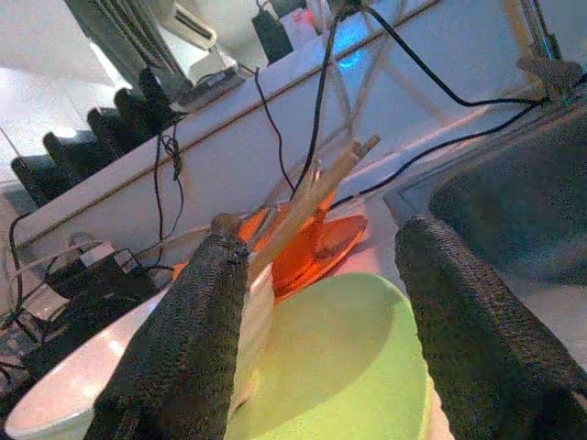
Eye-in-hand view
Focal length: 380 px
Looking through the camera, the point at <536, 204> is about 44.3 centimetres away.
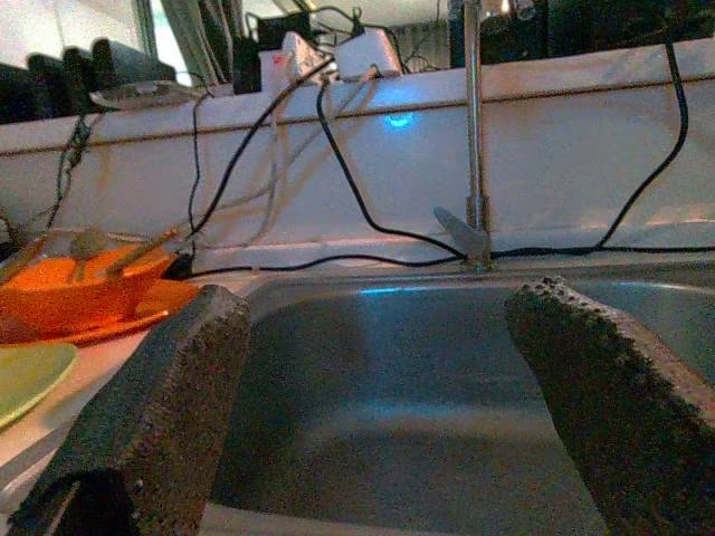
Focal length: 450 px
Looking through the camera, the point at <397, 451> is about 46.5 centimetres away.
